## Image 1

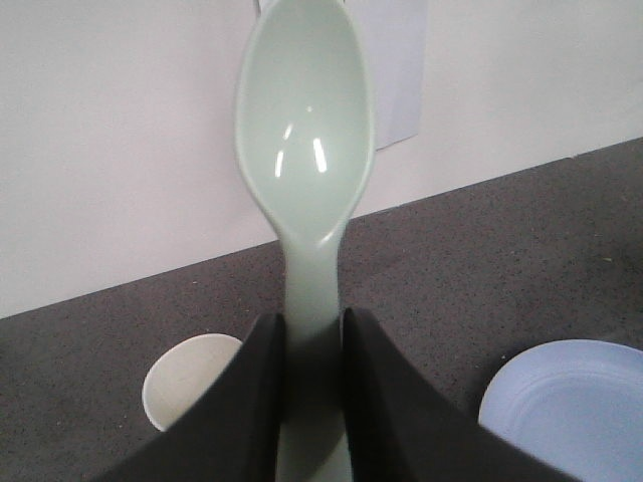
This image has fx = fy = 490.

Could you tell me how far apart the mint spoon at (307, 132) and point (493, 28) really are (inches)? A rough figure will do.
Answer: 21
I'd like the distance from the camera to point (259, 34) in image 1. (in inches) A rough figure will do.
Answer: 5
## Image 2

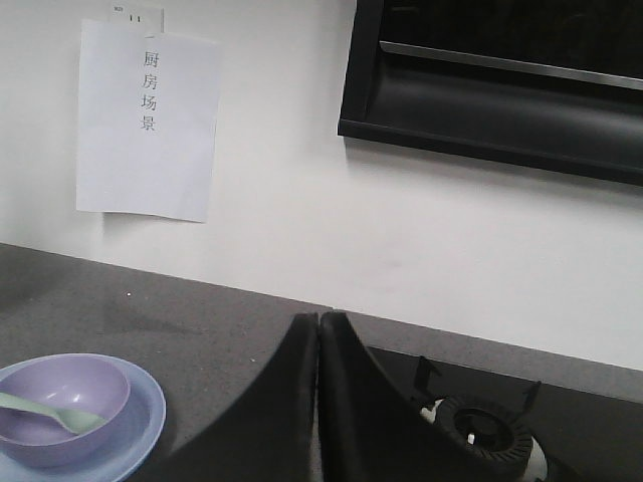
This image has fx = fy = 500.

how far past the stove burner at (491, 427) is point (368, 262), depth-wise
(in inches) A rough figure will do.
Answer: 10
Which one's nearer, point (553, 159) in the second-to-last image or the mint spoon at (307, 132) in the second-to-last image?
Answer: mint spoon at (307, 132) in the second-to-last image
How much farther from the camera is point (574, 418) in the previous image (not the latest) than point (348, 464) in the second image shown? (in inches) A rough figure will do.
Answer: 15
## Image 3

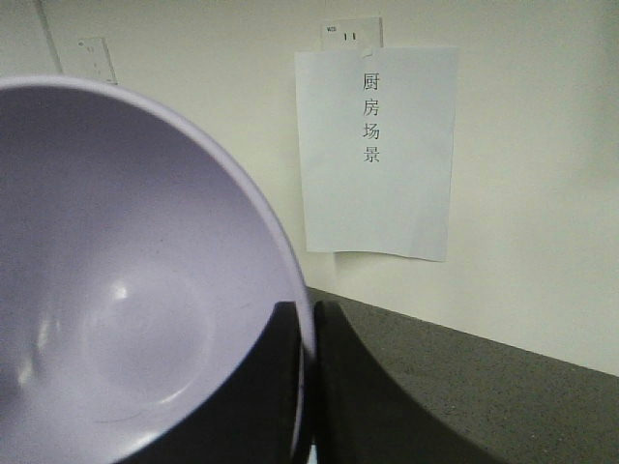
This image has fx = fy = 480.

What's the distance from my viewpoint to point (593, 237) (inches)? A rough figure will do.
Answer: 22
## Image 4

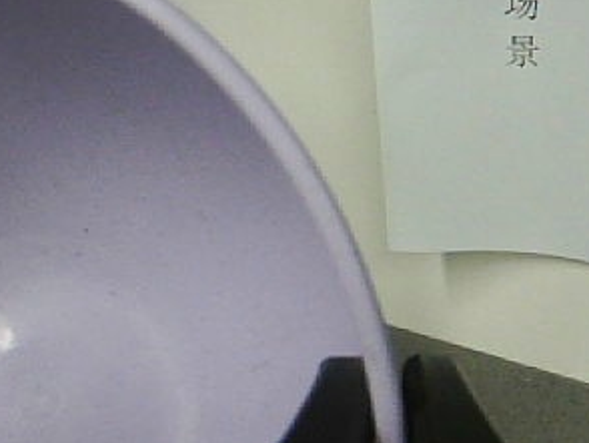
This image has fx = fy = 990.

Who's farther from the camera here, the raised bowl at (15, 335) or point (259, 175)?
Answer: raised bowl at (15, 335)
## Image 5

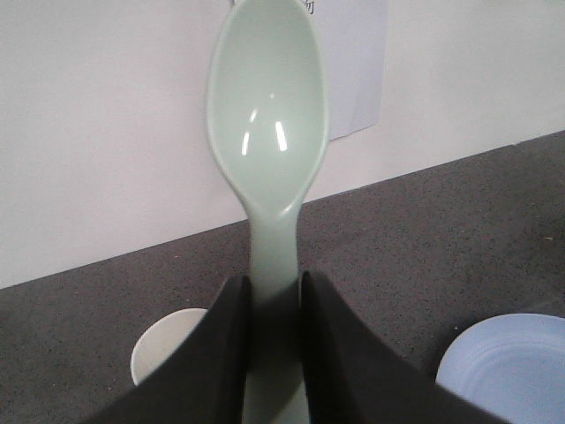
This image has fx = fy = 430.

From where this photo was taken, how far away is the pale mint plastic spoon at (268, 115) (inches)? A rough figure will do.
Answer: 5
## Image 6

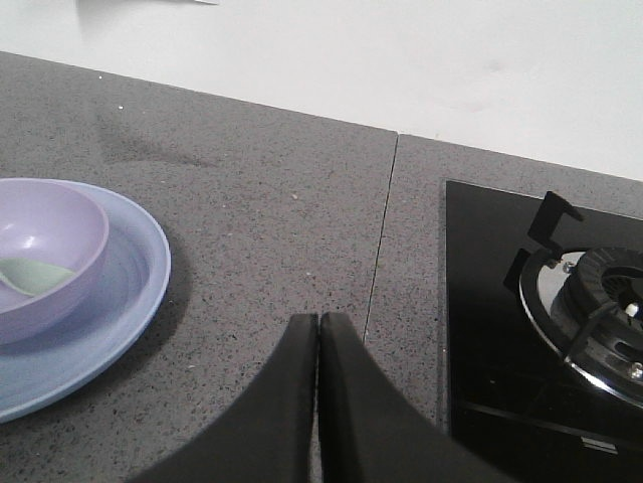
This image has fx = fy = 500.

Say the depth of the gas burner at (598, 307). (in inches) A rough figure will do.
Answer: 14
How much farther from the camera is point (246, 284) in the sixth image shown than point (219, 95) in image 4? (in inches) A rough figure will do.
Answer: 10
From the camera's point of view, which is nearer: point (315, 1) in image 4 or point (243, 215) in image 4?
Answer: point (243, 215) in image 4
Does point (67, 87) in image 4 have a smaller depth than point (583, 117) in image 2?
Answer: yes
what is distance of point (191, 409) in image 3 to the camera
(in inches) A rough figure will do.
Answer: 6
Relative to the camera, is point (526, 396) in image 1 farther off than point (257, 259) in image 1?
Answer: no
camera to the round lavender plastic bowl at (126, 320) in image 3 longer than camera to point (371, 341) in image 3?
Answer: no
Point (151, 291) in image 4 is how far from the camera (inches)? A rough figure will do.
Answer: 7
